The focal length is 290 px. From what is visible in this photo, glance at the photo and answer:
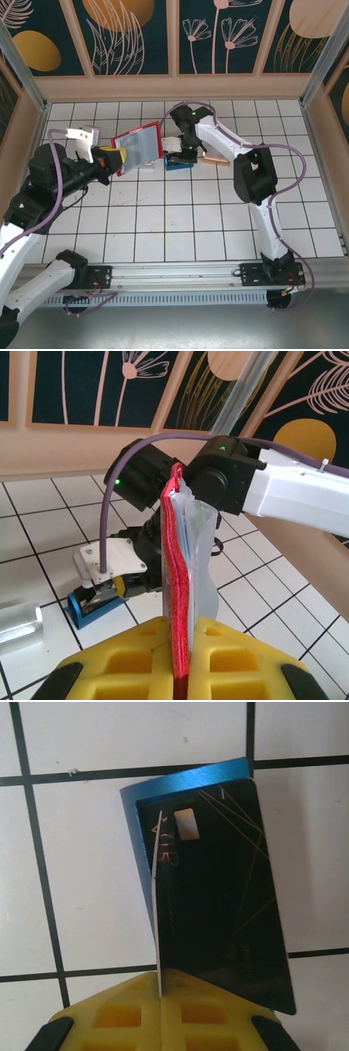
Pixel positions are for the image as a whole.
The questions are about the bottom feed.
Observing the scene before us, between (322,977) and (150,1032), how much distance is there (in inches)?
5.72

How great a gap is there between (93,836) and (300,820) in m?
0.10

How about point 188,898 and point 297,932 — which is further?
point 297,932

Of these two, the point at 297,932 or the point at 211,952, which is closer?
the point at 211,952

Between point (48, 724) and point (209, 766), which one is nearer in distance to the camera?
point (209, 766)

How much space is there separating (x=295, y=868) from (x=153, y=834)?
8.1 cm

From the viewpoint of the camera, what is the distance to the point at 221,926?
104mm

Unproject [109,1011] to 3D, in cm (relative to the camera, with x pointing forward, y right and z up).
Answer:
(6.8, -1.6, -3.3)

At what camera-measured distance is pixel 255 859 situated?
0.317 feet

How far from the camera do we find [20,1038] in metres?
0.16

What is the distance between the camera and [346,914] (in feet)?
0.52

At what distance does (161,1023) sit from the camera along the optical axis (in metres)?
0.06

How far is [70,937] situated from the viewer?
14.4 centimetres

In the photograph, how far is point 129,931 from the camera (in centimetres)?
14.7

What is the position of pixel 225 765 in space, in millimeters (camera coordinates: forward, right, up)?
(90, 16, 34)

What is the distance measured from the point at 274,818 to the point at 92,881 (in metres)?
0.09

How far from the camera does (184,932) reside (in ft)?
0.35
